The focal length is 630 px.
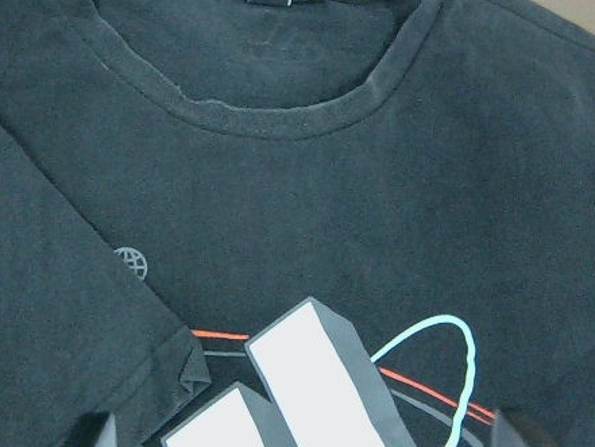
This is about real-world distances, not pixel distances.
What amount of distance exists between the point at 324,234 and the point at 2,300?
0.139m

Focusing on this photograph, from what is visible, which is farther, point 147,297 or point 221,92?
point 221,92

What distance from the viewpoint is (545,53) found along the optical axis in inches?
13.76

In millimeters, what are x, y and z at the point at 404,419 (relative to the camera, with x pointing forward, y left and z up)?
(281, -46, -85)

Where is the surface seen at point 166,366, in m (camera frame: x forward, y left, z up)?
(0.251, 0.052, -0.057)

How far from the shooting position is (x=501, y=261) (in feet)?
1.033

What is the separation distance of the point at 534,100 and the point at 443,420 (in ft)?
0.571

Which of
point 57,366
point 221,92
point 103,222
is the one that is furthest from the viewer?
point 221,92

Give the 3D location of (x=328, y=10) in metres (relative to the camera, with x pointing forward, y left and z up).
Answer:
(0.322, -0.016, 0.110)

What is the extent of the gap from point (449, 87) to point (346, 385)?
0.532 feet

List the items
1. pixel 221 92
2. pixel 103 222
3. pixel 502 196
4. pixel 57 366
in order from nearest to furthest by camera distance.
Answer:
pixel 57 366 < pixel 103 222 < pixel 221 92 < pixel 502 196

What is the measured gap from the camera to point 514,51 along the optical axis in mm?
345

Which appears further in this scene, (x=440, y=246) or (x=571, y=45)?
(x=571, y=45)

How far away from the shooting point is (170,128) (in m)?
0.280

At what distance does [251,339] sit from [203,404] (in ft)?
0.108

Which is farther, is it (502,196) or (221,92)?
(502,196)

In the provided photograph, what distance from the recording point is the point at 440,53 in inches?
13.11

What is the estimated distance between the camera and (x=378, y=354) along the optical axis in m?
0.284

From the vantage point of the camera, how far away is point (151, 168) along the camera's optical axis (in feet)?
0.894

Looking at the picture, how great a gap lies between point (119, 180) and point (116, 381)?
0.084 meters

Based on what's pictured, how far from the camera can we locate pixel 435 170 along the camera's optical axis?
0.317 meters

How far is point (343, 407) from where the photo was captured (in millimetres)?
273

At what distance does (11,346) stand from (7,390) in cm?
1.6
